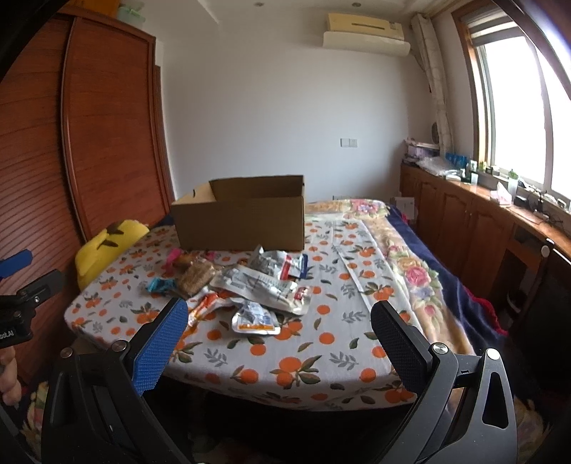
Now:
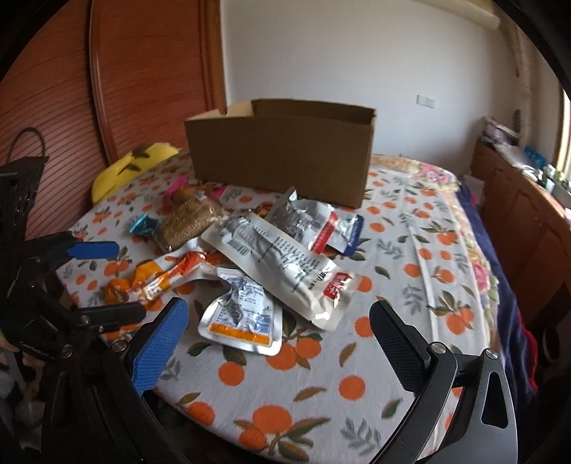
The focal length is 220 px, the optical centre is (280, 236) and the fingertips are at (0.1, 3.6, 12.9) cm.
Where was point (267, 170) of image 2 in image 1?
[237, 236]
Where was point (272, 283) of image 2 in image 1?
[264, 299]
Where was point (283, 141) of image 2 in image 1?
[246, 217]
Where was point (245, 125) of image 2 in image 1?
[214, 207]
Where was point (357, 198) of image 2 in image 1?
[300, 244]
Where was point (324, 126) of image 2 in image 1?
[272, 203]
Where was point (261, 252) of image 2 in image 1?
[252, 285]
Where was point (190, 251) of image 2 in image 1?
[206, 293]
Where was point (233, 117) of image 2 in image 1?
[204, 202]
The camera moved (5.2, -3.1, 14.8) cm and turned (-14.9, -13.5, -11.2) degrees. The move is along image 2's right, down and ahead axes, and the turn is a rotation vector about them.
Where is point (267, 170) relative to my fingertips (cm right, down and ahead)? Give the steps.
Match in image 1: (237, 236)
Lens distortion: small
Without the rotation = (237, 236) rotated by (14.9, 13.5, 11.2) degrees = (295, 175)
Disparity in x = 295 - 267 = 28 px
Pixels from centre = 295 - 280 = 15 px
Depth = (focal length · move right - pixels from centre · move ahead) / disparity = (220 · 5.2 - 15 · 14.8) / 28 = (1144 - 222) / 28 = 922 / 28 = 32.9 cm
Right of the camera ≈ -2.0 cm
Down from the camera ≈ -10.2 cm
Offset = (right, down, depth) - fingertips = (-2.0, -10.2, 32.9) - (0.1, 3.6, 12.9) = (-2.1, -13.8, 20.0) cm
Between the fingers? no
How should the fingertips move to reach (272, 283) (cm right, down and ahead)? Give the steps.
Match in image 1: (264, 299)
Lens distortion: too large to triangulate
Depth ≈ 19.6 cm
Right of the camera = (x - centre x) · depth / focal length = (272 - 280) · 19.6 / 220 = -0.7 cm
Down from the camera = (y - centre y) · depth / focal length = (283 - 236) · 19.6 / 220 = 4.2 cm
Offset = (right, down, depth) - fingertips = (-0.7, 4.2, 19.6) - (0.1, 3.6, 12.9) = (-0.8, 0.6, 6.7) cm
Between the fingers? no
